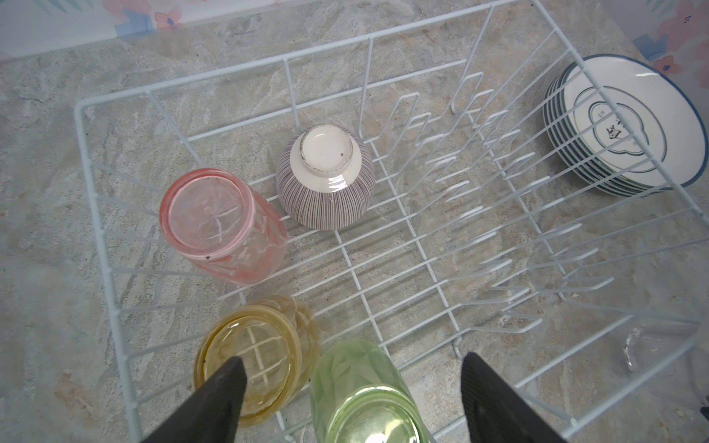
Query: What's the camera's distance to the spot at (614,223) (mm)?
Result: 339
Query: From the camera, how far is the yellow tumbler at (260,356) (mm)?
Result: 154
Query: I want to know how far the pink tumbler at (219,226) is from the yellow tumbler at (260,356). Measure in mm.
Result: 86
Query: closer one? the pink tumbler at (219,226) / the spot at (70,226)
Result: pink tumbler at (219,226)
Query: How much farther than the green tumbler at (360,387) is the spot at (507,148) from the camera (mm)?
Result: 198
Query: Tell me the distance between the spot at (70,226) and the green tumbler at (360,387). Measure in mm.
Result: 345
